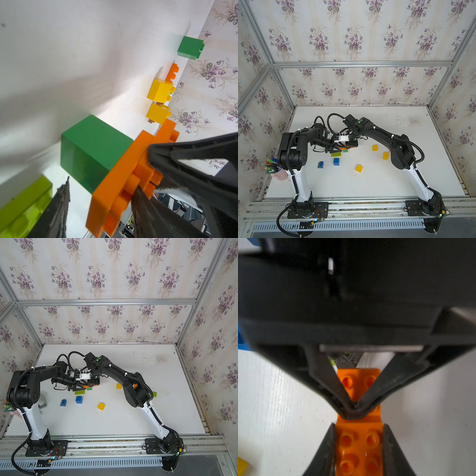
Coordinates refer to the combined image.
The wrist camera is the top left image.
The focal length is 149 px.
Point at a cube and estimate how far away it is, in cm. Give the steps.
Pixel: (93, 149)
Edges: (66, 130), (113, 167)
Apparent size = sqrt((113 - 66)**2 + (167 - 130)**2) = 60 px
Actual size ~ 3.8 cm
Depth = focal length * actual size / apparent size = 149 * 3.8 / 60 = 9.4 cm
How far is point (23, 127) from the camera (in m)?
0.070
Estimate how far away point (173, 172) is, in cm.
10.3
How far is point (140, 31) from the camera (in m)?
0.130
